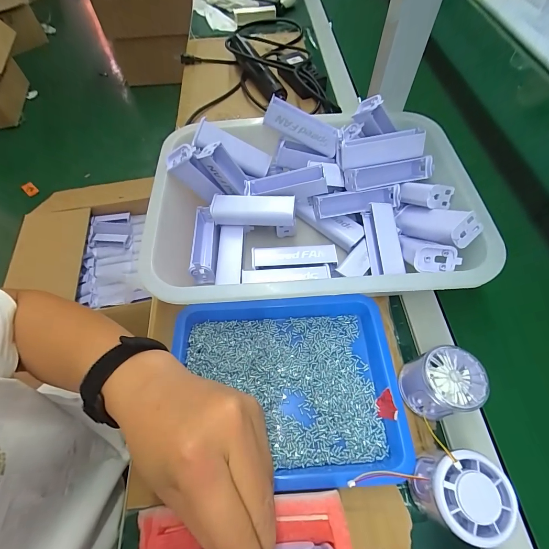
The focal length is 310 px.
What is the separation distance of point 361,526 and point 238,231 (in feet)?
1.063

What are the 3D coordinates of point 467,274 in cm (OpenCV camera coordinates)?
(17.6, 0.0, 28.2)

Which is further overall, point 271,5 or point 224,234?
point 271,5

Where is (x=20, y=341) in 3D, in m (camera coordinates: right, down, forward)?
(-0.237, 0.063, 0.287)

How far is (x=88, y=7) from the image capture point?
201.3cm

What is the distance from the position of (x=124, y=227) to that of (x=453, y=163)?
0.853 metres

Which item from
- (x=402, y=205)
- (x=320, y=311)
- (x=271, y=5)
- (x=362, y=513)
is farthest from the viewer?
(x=271, y=5)

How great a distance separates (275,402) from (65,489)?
0.209 meters

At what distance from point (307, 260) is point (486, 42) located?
73.0 cm

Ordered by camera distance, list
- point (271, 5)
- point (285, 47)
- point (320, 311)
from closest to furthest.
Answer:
point (320, 311)
point (285, 47)
point (271, 5)

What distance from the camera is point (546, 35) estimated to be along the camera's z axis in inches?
26.38

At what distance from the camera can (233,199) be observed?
38.5cm

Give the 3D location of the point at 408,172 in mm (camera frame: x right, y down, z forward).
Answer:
(168, -128, 386)

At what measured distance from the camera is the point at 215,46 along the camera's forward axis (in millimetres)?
643

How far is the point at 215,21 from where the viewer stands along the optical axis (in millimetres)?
768

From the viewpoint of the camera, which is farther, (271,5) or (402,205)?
(271,5)

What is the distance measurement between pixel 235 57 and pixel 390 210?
48.3 cm

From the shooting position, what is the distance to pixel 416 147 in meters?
0.364

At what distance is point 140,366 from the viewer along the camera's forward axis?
0.751ft

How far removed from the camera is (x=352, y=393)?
30.6 cm

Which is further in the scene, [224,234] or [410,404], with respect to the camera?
[224,234]

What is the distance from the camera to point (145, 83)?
5.814 feet

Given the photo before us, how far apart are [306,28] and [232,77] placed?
0.241 m
